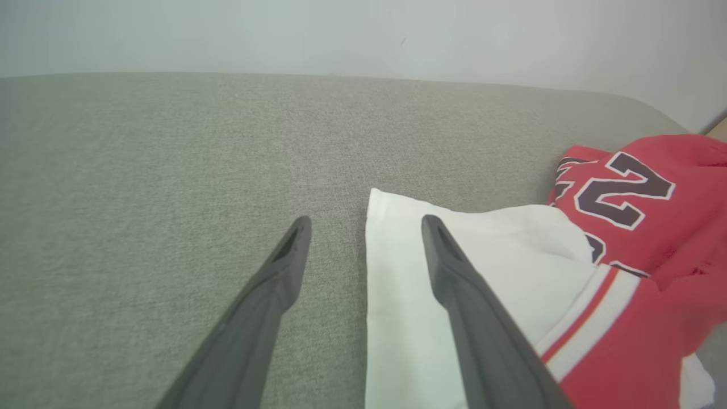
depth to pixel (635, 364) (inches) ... 5
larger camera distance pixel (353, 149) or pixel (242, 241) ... pixel (353, 149)
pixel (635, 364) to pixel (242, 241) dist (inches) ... 8
